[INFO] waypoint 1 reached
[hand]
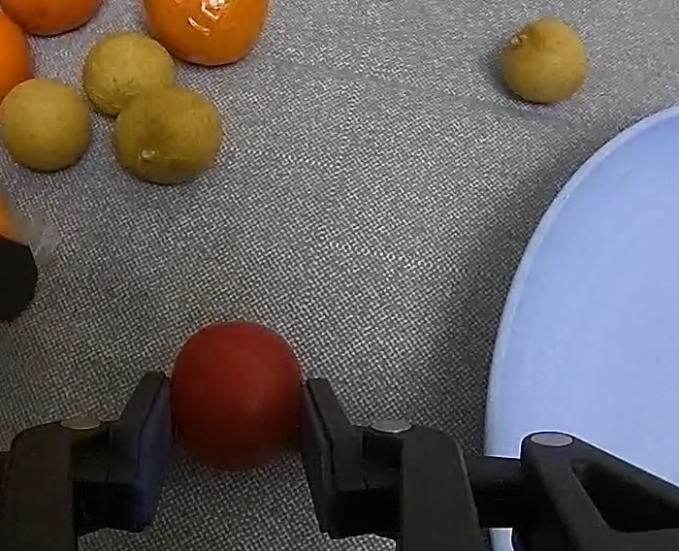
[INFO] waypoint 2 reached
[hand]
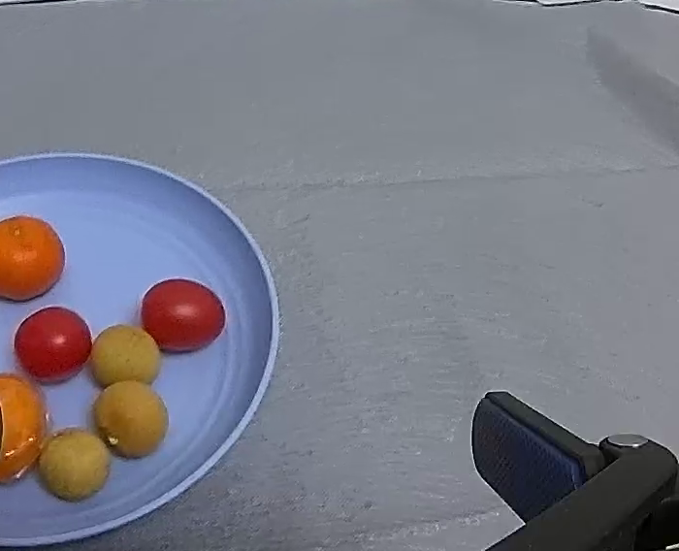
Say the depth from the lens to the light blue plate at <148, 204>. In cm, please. ~34.0cm
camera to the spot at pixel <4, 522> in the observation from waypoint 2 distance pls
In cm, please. ~23.7cm
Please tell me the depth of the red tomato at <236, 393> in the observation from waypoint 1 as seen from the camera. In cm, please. ~13.8cm
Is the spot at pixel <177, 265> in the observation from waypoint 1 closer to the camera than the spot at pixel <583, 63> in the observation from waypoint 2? Yes
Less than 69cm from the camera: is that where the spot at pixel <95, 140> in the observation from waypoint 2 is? Yes
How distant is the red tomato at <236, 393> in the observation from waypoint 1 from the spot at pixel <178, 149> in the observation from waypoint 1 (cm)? ~8.1cm
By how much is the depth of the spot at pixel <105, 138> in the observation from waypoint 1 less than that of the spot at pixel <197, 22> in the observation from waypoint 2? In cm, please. 27.1cm
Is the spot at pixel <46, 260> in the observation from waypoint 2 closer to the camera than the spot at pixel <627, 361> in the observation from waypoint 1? No
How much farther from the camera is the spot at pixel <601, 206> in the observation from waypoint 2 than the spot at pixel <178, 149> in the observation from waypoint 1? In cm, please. 20.7cm
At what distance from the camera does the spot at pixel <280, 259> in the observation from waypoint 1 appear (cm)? ~19.7cm
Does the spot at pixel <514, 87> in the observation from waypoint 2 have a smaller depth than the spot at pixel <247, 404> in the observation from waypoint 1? No
